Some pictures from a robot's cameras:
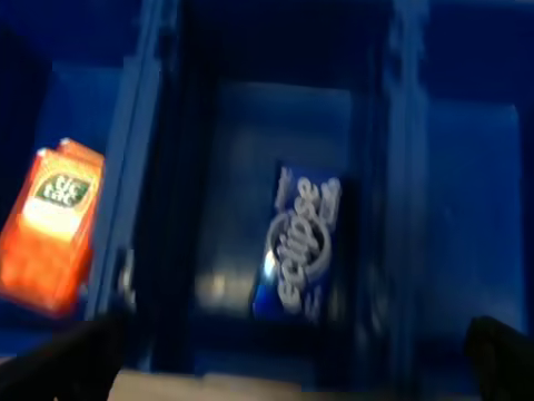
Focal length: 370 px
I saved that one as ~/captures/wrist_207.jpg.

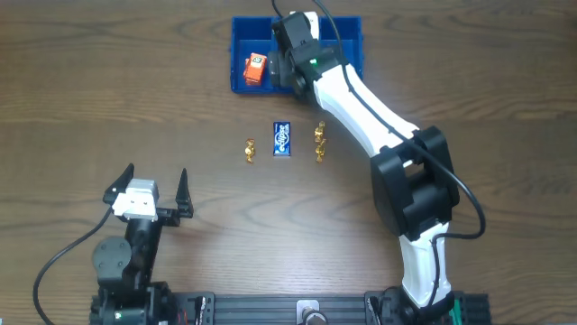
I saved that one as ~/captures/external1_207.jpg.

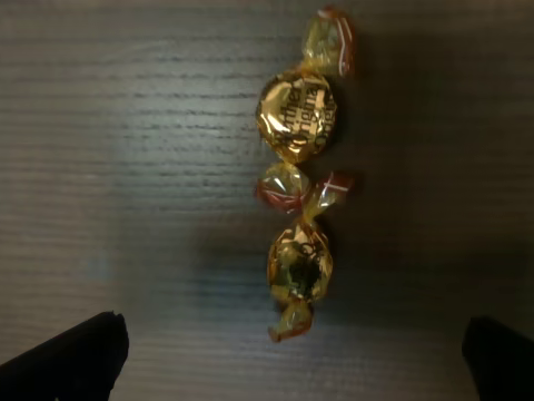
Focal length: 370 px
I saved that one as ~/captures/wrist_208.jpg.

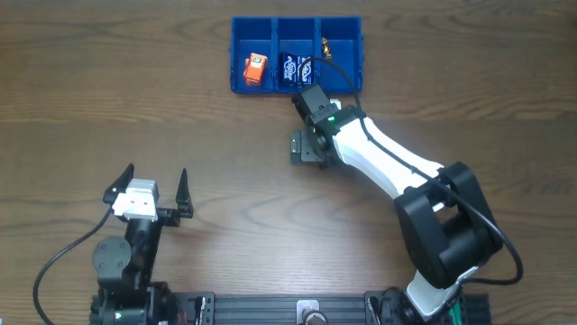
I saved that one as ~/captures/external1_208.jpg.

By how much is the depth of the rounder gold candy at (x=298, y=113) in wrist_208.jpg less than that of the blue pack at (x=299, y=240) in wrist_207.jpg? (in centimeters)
8.1cm

